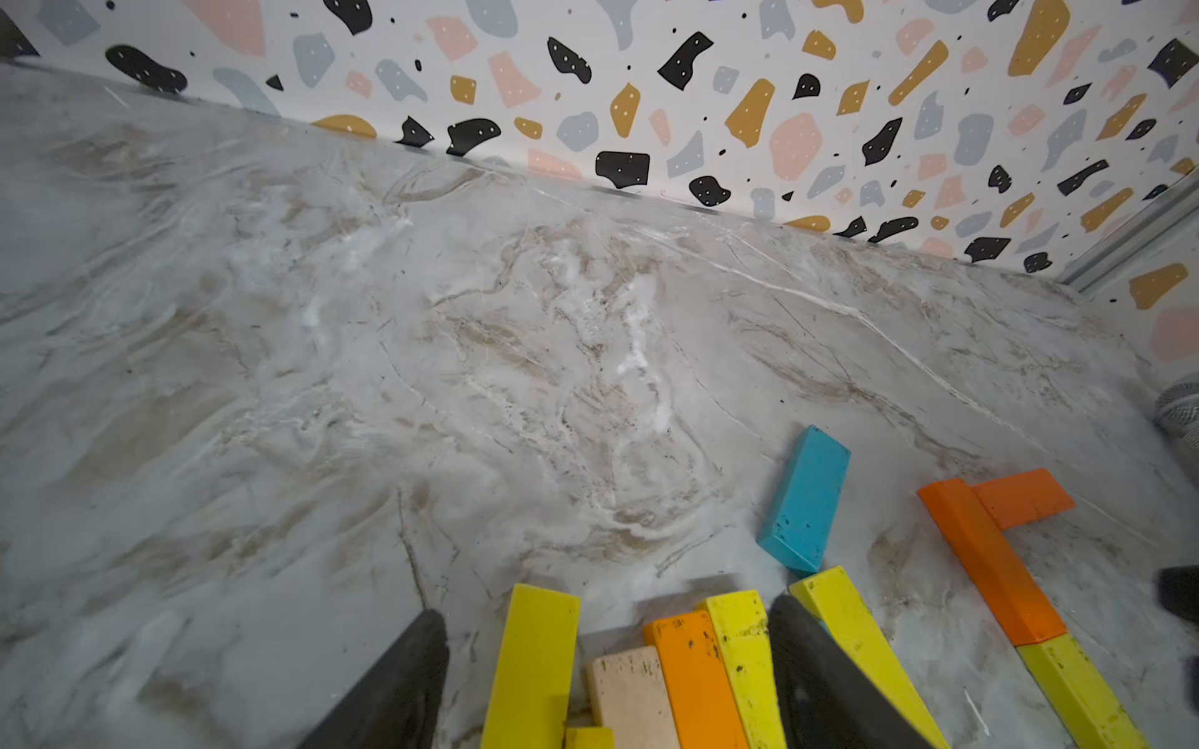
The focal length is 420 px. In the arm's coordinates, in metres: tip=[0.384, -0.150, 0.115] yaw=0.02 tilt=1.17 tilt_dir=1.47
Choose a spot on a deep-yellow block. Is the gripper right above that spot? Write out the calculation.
Deep-yellow block: pixel (531, 688)
Going straight down, the gripper lands at: (534, 680)
Error right in the image ≈ 0.000 m
Error up in the image ≈ -0.002 m
Image right, in the arm's axes = (cos(yaw), sin(yaw)) = (cos(0.02), sin(0.02)) = (1.000, 0.020)
Image up, in the arm's axes = (-sin(yaw), cos(yaw)) = (-0.020, 1.000)
Move = error right · image right + error up · image up = 0.000 · (1.000, 0.020) + (-0.002) · (-0.020, 1.000) = (0.000, -0.002) m
Goal = tip + move = (0.384, -0.150) + (0.000, -0.002) = (0.384, -0.152) m
Distance to move = √(0.000² + (-0.002)²) = 0.002 m
Lined up (within 0.02 m)? 0.002 < 0.02, so yes
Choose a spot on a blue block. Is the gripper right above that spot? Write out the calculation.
Blue block: pixel (793, 539)
Going straight down, the gripper lands at: (534, 680)
Error right in the image ≈ 0.135 m
Error up in the image ≈ 0.062 m
Image right, in the arm's axes = (cos(yaw), sin(yaw)) = (cos(0.02), sin(0.02)) = (1.000, 0.020)
Image up, in the arm's axes = (-sin(yaw), cos(yaw)) = (-0.020, 1.000)
Move = error right · image right + error up · image up = 0.135 · (1.000, 0.020) + 0.062 · (-0.020, 1.000) = (0.134, 0.065) m
Goal = tip + move = (0.384, -0.150) + (0.134, 0.065) = (0.518, -0.085) m
Distance to move = √(0.134² + 0.065²) = 0.149 m
Lined up (within 0.02 m)? 0.149 ≥ 0.02, so no
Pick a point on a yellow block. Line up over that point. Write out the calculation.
Yellow block: pixel (1080, 695)
Going straight down, the gripper lands at: (534, 680)
Error right in the image ≈ 0.284 m
Error up in the image ≈ -0.001 m
Image right, in the arm's axes = (cos(yaw), sin(yaw)) = (cos(0.02), sin(0.02)) = (1.000, 0.020)
Image up, in the arm's axes = (-sin(yaw), cos(yaw)) = (-0.020, 1.000)
Move = error right · image right + error up · image up = 0.284 · (1.000, 0.020) + (-0.001) · (-0.020, 1.000) = (0.284, 0.005) m
Goal = tip + move = (0.384, -0.150) + (0.284, 0.005) = (0.668, -0.145) m
Distance to move = √(0.284² + 0.005²) = 0.284 m
Lined up before moving (within 0.02 m)? 0.284 ≥ 0.02, so no
